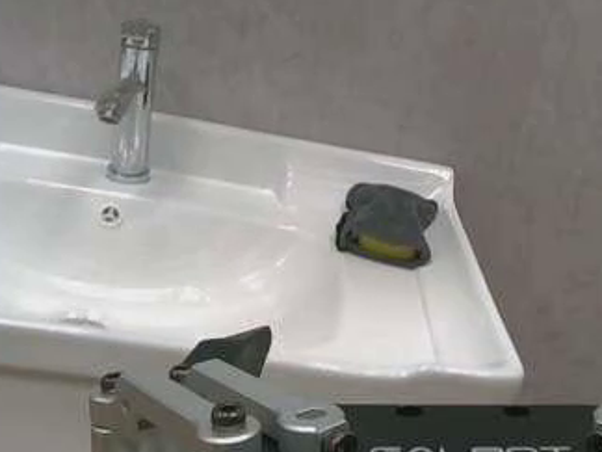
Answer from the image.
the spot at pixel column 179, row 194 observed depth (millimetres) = 897
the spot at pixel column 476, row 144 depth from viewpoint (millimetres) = 912
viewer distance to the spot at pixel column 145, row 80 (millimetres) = 830
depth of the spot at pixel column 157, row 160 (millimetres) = 930
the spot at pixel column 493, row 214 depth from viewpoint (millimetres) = 947
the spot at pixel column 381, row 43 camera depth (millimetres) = 874
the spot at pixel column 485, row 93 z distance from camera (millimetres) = 886
